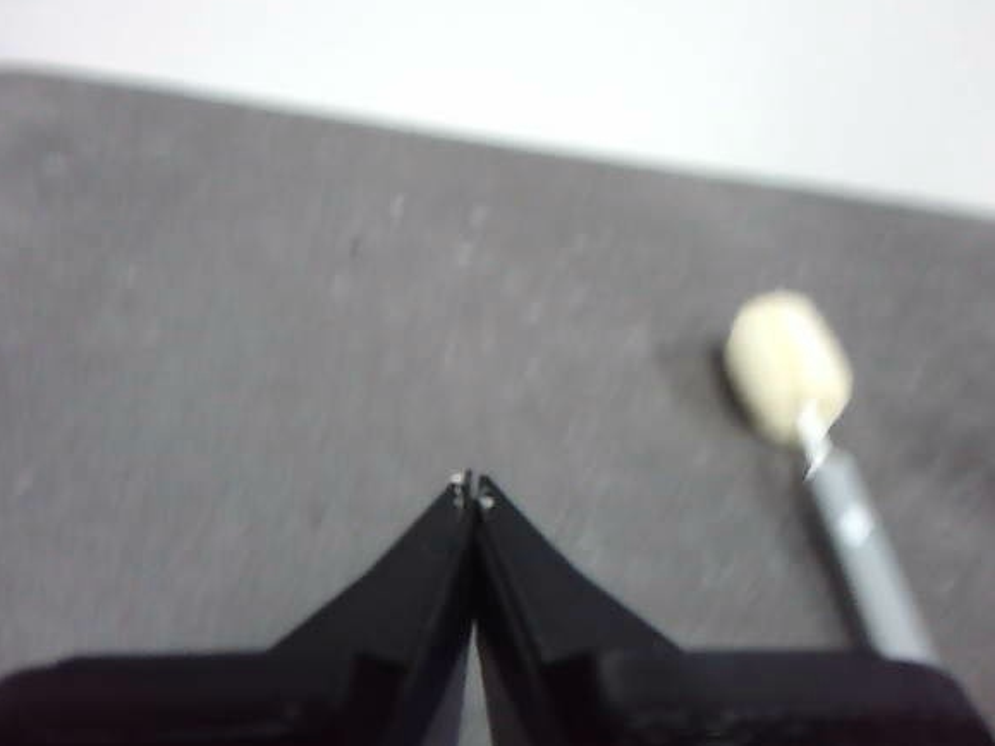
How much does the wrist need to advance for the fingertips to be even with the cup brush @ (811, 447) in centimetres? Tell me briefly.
Roughly 23.5 centimeters.
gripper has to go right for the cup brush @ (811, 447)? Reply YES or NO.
YES
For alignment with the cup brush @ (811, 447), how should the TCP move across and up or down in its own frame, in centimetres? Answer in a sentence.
The gripper should go 17.0 centimeters to the right and 11.4 centimeters down.
